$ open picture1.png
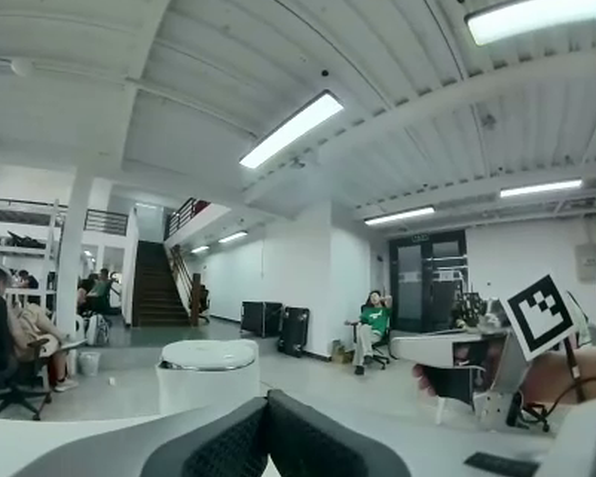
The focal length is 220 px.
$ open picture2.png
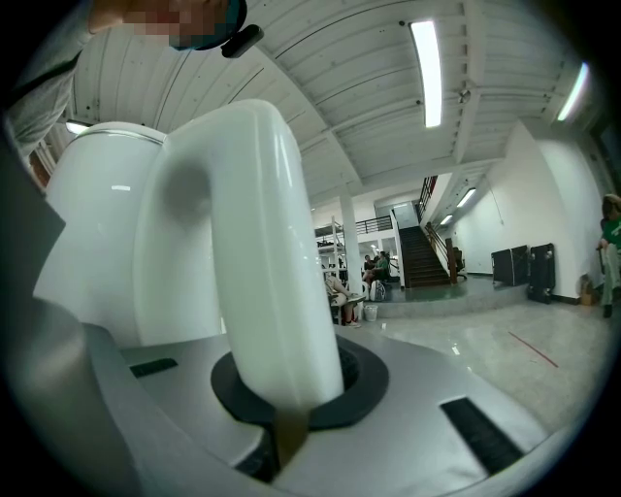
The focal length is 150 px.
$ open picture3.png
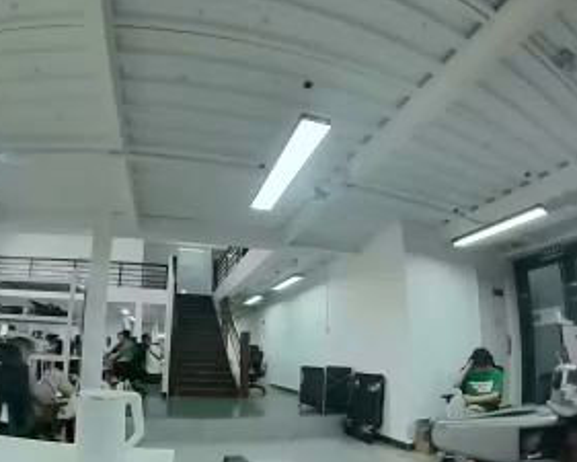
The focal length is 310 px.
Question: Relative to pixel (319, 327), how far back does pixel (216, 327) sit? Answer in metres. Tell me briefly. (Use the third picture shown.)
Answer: by 0.93 m

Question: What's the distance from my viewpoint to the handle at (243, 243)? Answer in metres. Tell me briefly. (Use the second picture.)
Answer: The camera is 0.06 m from the handle at (243, 243).

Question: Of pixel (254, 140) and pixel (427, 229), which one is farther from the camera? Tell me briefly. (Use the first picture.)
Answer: Probably pixel (427, 229).

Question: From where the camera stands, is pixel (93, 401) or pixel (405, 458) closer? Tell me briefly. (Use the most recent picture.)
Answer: Pixel (93, 401), by the look of it.

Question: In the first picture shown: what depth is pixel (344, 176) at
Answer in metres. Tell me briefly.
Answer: Around 3.10 m.

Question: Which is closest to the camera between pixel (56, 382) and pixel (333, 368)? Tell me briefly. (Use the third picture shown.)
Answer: Pixel (56, 382) is nearer the lens.

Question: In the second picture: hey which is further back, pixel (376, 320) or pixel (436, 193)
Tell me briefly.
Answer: pixel (436, 193)

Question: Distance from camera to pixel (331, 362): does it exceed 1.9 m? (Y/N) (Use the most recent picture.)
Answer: Y.

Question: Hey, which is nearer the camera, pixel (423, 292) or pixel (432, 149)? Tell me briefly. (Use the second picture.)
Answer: Should be pixel (432, 149).

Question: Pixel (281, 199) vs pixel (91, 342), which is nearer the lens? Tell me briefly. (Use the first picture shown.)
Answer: Pixel (91, 342) is closer to the camera.

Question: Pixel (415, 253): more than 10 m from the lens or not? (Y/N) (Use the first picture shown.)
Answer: N.

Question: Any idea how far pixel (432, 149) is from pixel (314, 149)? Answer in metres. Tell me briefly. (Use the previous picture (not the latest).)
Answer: About 1.93 m.

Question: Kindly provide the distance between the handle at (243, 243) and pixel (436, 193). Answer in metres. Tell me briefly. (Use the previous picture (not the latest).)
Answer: 4.65 m or so.

